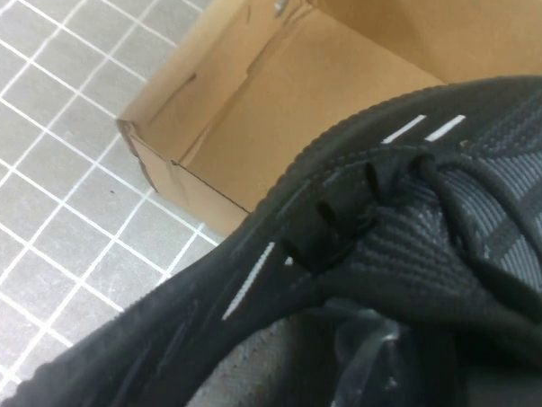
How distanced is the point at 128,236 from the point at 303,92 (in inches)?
6.88

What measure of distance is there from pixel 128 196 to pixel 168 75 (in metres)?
0.137

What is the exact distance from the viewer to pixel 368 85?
43.0 centimetres

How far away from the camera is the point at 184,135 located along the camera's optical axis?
1.234 feet

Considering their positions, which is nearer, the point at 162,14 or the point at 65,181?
the point at 65,181

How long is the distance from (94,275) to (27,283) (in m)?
0.048

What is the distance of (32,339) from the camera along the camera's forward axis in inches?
14.94

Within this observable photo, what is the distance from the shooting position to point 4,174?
411mm

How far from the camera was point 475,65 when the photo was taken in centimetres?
39.0

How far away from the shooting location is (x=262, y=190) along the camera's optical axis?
40.8 cm

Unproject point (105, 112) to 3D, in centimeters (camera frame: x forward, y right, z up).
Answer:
(42.9, -13.1, 7.2)

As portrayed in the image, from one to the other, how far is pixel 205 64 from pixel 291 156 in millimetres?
115

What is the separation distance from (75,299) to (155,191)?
0.319 feet

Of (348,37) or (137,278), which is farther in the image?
(348,37)

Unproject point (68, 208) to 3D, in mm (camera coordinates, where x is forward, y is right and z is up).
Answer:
(406, -152, -4)

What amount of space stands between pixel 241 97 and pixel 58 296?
0.666 ft

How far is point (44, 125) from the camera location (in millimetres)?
424

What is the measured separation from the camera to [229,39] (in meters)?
0.340

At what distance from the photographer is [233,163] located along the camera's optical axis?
1.353ft

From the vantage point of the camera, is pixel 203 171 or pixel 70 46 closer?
pixel 203 171

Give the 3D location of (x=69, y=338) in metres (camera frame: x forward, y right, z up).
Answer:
(0.381, -0.143, -0.096)
